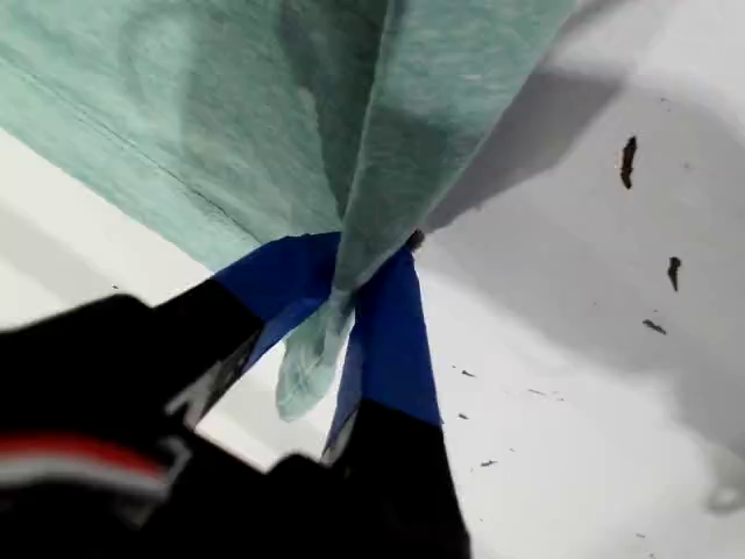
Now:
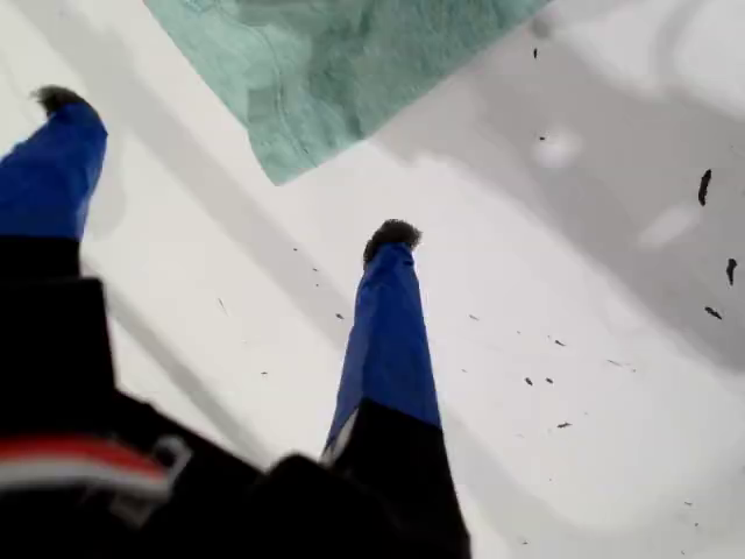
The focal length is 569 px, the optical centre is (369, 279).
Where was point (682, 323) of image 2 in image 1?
[616, 342]
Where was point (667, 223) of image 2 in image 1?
[581, 216]
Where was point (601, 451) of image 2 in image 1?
[535, 488]
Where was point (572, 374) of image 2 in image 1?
[487, 408]
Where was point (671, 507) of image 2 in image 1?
[624, 539]
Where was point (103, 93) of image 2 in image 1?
out of view
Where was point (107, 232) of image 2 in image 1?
out of view
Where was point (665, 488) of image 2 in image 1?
[615, 522]
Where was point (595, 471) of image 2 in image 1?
[532, 508]
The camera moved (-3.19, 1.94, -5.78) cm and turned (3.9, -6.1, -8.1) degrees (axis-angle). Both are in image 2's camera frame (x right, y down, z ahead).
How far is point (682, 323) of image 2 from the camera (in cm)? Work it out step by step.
In image 1: (616, 342)
Lens distortion: small
With the camera's turn undone = (616, 342) rotated by (-3.9, 6.1, 8.1) degrees = (680, 427)
Shift in y = 427 - 323 = 104 px
Pixels from centre = 427 - 279 = 148 px
Depth = (focal length * move down - pixels from centre * move ahead) / shift = (569 * 1.94 - 148 * (-5.78)) / 104 = (1103.86 - (-855.44)) / 104 = 1959.3 / 104 = 18.8 cm
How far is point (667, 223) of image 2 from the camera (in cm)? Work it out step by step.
In image 1: (581, 216)
Lens distortion: small
With the camera's turn undone = (581, 216) rotated by (-3.9, 6.1, 8.1) degrees = (656, 289)
Shift in y = 289 - 223 = 66 px
Pixels from centre = 289 - 279 = 10 px
Depth = (focal length * move down - pixels from centre * move ahead) / shift = (569 * 1.94 - 10 * (-5.78)) / 66 = (1103.86 - (-57.8)) / 66 = 1161.66 / 66 = 17.6 cm
